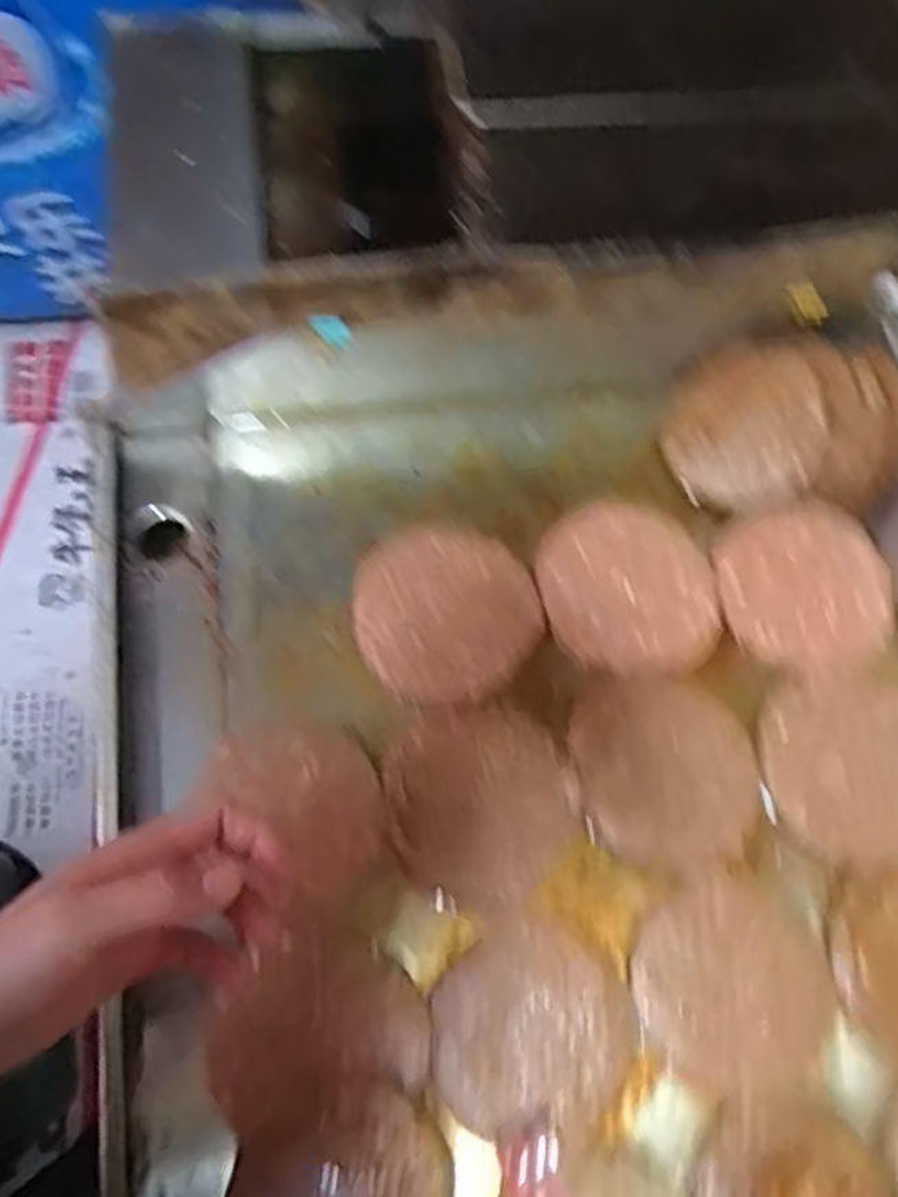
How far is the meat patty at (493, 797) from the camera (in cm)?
48.3
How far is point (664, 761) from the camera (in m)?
0.492
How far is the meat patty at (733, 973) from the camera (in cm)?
46.2
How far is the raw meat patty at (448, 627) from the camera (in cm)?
51.5
